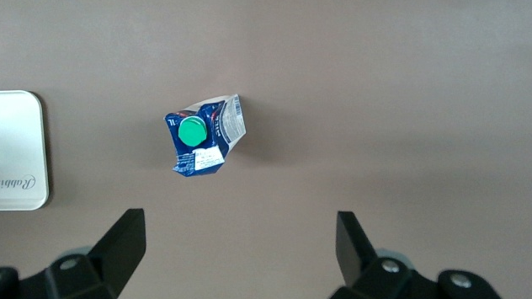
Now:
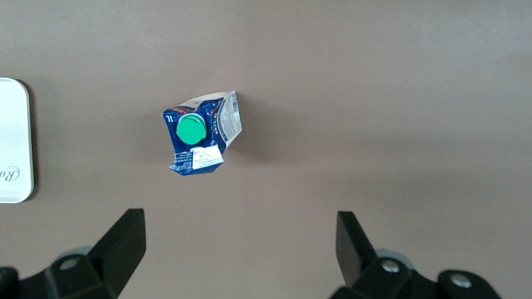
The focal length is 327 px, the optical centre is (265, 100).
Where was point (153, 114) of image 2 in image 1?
[158, 120]
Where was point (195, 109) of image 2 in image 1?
[196, 113]
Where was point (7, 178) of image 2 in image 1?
[23, 187]
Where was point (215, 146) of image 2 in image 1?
[216, 146]
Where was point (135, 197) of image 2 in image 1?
[142, 200]
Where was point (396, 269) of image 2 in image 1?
on the gripper
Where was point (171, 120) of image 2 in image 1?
[173, 124]
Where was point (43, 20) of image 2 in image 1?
[52, 34]
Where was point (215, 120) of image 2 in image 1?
[216, 122]
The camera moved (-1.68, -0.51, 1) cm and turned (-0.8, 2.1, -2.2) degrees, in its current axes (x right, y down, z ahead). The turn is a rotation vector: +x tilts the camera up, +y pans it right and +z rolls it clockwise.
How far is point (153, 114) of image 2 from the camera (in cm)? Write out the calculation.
Same point in image 1: (158, 120)
Lens distortion: small
With the camera's turn undone = (158, 120) rotated by (0.8, -2.1, 2.2) degrees = (144, 111)
Shift in x = 144 − 153 = -9 px, too small to triangulate
Depth ≈ 55.4 cm
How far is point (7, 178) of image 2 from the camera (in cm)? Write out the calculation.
Same point in image 1: (23, 187)
Lens distortion: small
With the camera's turn undone = (23, 187) rotated by (0.8, -2.1, 2.2) degrees = (2, 175)
Shift in x = 2 − 7 = -5 px, too small to triangulate
Depth ≈ 56.2 cm
